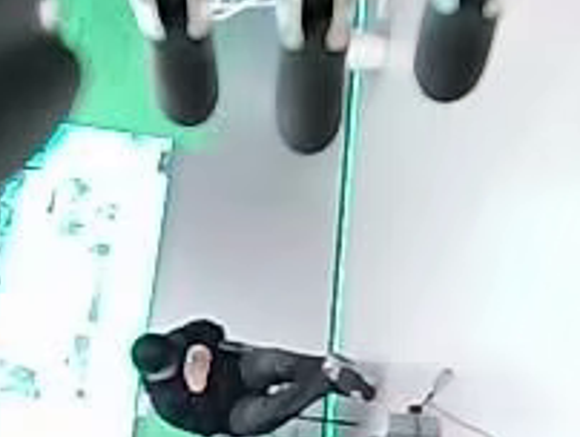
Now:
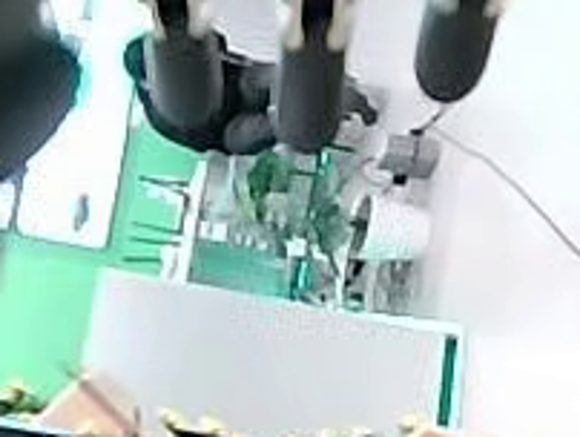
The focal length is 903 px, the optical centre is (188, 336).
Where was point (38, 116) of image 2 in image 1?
on the gripper
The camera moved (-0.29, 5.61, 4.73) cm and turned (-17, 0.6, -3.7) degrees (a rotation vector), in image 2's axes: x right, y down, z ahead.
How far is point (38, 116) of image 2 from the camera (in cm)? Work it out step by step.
Match in image 1: it moves with the camera, so can't triangulate
Estimated depth: about 6.0 cm
